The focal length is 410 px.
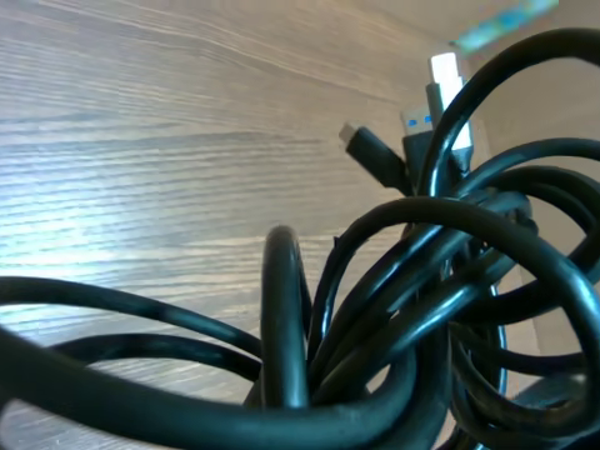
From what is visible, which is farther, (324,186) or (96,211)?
(324,186)

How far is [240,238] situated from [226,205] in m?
0.036

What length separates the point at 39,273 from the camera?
1.006 ft

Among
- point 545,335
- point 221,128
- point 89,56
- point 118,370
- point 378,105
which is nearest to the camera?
point 118,370

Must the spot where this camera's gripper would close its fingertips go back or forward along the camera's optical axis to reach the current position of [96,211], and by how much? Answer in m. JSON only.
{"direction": "forward", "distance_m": 0.245}

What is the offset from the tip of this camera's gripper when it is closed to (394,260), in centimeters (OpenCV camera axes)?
(1.9, -2.5, 0.2)

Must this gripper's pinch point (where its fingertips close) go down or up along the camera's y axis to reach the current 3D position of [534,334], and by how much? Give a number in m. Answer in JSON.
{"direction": "down", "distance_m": 0.183}

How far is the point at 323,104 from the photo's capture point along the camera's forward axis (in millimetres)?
544

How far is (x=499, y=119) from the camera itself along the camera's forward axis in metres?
0.820

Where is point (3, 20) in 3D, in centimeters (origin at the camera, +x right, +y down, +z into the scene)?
(-23.4, -16.1, 33.0)

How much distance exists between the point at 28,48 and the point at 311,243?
0.318 metres

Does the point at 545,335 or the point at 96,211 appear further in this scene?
the point at 545,335

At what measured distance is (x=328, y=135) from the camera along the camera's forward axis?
535 mm

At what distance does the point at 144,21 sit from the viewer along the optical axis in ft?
1.331

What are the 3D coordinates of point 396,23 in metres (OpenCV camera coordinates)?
(0.174, -0.361, 0.715)

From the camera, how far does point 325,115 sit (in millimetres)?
540

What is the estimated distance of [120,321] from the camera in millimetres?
333

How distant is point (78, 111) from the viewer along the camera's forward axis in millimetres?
349

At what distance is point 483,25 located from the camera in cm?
80.9

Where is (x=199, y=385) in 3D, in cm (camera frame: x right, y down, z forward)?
(-8.8, 14.1, 36.0)

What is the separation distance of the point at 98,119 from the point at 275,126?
0.633ft

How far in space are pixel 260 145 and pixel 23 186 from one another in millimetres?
229

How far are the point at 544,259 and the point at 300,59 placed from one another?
1.683ft

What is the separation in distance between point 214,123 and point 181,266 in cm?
15.6

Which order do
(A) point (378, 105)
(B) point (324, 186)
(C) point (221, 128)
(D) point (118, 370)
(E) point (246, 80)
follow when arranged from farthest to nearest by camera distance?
(A) point (378, 105)
(B) point (324, 186)
(E) point (246, 80)
(C) point (221, 128)
(D) point (118, 370)

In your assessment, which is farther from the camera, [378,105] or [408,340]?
[378,105]

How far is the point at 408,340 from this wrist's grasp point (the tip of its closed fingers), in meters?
0.024
